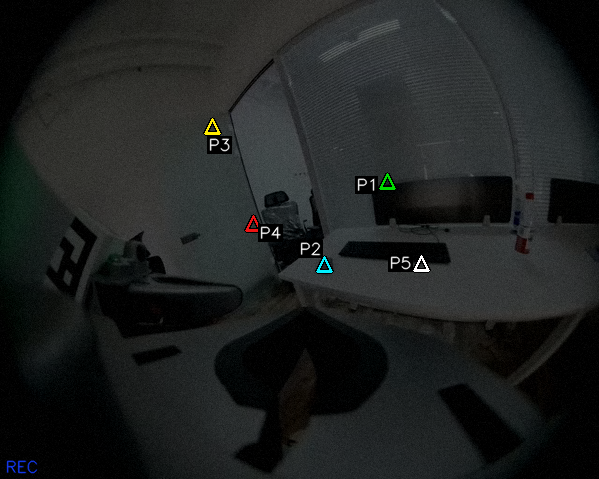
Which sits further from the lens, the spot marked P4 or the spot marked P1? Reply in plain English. The spot marked P4 is further away.
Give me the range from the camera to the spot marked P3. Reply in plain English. The spot marked P3 sits about 121.9 cm away.
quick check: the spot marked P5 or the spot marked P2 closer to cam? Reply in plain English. Pretty sure it's the spot marked P5.
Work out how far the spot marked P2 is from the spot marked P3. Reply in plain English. Straight line: 192.0 cm.
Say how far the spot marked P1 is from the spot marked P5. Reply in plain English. Just about 52.7 cm.
